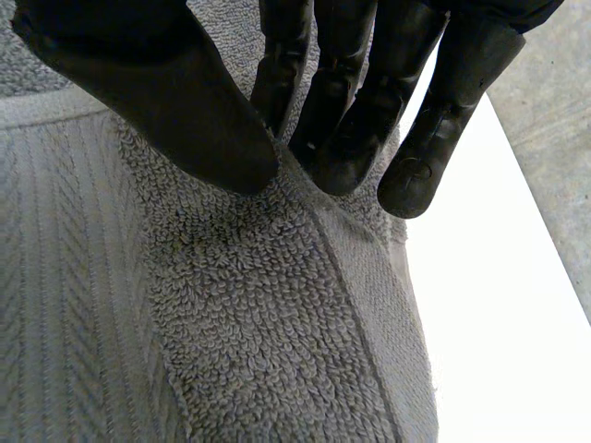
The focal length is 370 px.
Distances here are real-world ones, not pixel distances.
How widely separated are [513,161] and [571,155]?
2.61 inches

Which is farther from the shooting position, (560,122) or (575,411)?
(560,122)

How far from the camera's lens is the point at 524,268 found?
417 mm

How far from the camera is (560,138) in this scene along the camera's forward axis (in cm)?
49.2

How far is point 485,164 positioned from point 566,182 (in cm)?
12.9

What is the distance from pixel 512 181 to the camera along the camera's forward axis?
1.611ft

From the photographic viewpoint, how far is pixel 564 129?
0.489m

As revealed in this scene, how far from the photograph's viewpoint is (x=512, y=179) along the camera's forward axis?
1.627ft

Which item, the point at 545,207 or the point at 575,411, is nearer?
the point at 575,411

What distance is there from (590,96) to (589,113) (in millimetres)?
23

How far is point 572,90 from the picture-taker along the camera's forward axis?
18.99 inches

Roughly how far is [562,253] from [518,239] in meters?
0.109

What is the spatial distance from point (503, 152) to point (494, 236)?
0.173m

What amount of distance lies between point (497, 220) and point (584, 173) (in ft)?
0.539

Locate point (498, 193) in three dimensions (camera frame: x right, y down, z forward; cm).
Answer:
(25.7, -3.1, 45.2)

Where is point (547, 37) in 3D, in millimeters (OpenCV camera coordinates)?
(357, -254, 504)

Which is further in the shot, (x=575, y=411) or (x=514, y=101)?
(x=514, y=101)

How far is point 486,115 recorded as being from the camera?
524 mm

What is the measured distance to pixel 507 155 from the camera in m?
0.515

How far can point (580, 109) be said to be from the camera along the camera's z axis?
47.6 centimetres

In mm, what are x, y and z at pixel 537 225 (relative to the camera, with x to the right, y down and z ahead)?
(333, 10, 488)
